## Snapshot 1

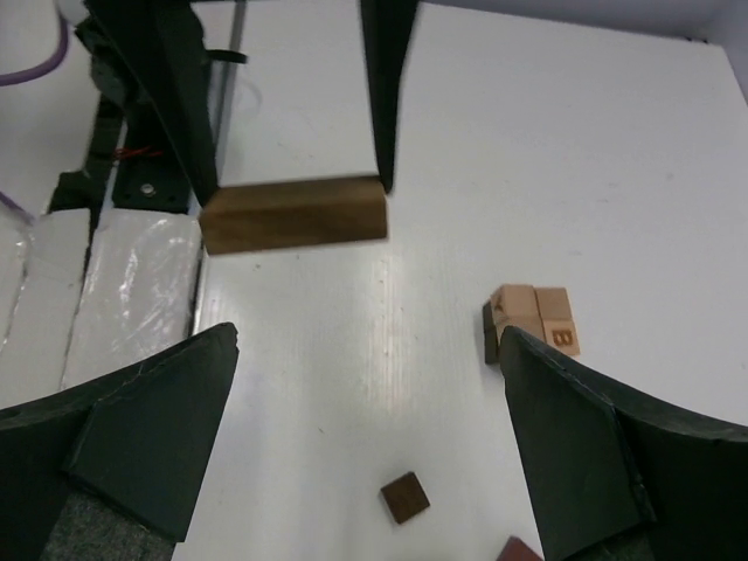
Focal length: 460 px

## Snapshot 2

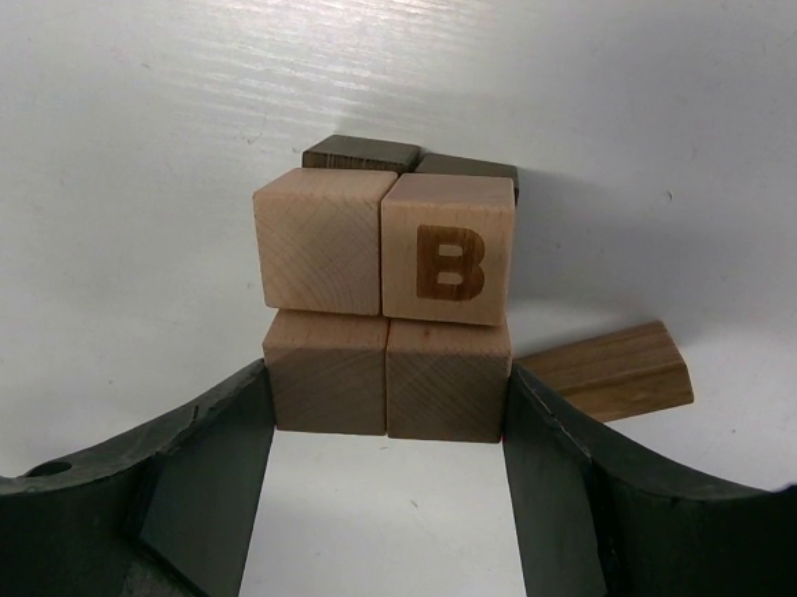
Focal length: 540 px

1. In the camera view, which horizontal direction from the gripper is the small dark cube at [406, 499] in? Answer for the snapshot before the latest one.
right
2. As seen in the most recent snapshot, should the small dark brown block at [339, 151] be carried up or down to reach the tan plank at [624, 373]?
down
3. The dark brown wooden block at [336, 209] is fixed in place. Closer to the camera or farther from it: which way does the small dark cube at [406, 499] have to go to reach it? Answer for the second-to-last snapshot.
closer
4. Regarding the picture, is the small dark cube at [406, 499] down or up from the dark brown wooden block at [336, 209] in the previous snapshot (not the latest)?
down
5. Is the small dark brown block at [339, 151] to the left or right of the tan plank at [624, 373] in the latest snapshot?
left
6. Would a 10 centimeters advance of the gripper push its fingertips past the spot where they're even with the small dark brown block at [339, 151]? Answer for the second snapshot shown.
yes
